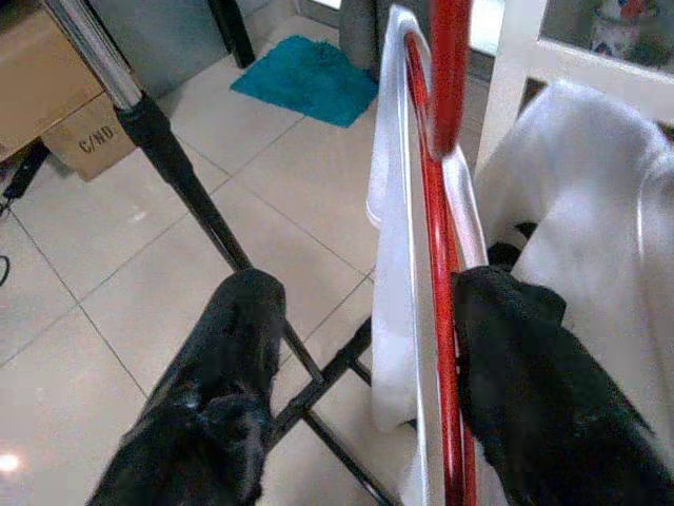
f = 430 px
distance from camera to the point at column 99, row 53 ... 0.26 m
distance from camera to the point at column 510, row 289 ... 0.08 m
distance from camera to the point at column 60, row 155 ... 1.21 m
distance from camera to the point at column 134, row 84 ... 0.29 m
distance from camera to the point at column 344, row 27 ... 1.13 m
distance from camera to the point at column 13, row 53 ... 1.02 m
